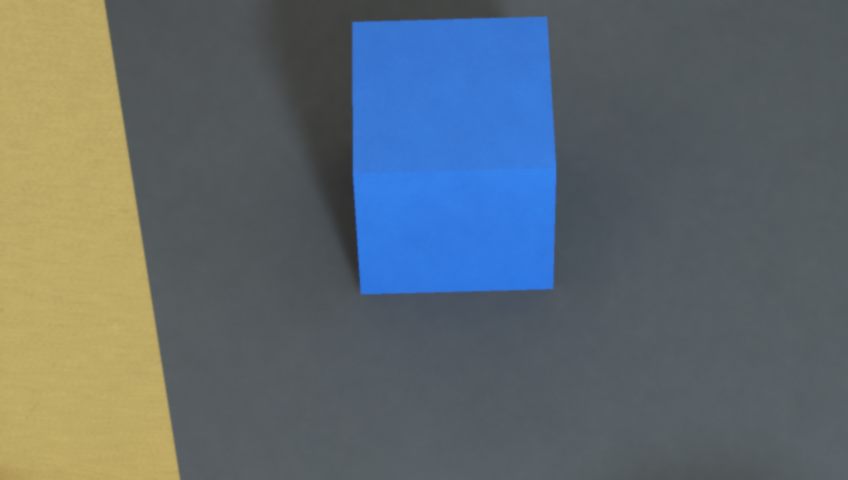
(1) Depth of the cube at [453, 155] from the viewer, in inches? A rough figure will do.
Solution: roughly 24 inches
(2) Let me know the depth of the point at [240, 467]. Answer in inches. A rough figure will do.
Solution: roughly 24 inches
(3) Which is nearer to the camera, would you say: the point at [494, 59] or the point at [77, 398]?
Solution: the point at [494, 59]
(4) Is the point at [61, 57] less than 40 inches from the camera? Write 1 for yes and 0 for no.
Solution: 0
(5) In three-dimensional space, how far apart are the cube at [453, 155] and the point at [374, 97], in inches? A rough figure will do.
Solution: roughly 1 inch
